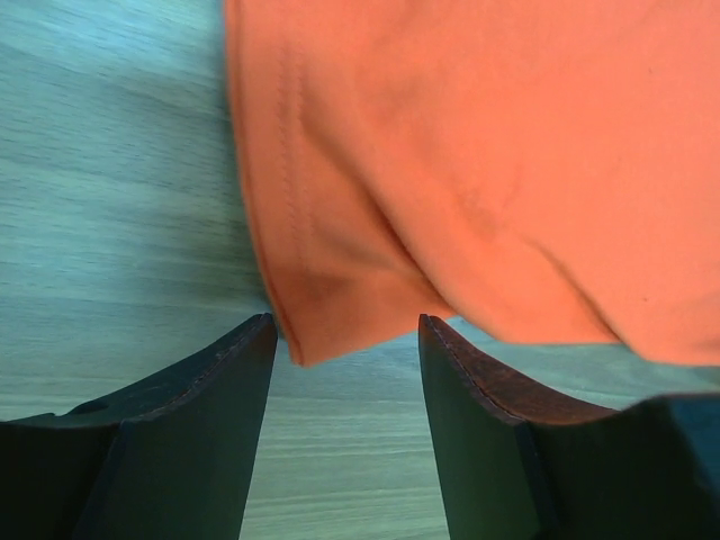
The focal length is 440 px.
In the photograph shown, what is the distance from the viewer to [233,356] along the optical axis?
10.6 centimetres

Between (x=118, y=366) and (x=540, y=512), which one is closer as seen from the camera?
(x=540, y=512)

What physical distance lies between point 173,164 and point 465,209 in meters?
0.110

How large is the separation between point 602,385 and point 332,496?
0.536 feet

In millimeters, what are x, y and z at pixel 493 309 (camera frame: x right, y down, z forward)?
(59, 15, 200)

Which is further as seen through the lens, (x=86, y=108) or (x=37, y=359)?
(x=37, y=359)

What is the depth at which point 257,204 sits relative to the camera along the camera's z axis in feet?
0.491

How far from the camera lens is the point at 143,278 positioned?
0.495ft

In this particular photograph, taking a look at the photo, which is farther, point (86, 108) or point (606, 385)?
point (606, 385)

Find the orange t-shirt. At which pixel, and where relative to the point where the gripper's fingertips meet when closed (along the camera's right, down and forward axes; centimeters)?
[473, 169], offset (5.0, -5.9, 2.6)

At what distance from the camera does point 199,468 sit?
8.5 centimetres

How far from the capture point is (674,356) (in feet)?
0.836

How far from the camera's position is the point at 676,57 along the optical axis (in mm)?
188

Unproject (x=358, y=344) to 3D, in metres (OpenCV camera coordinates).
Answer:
(-0.002, 0.028, 0.184)

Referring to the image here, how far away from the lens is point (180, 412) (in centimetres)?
7.6

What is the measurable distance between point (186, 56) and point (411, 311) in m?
0.123

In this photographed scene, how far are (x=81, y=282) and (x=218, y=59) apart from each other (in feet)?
0.280

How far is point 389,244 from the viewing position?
17.3 cm
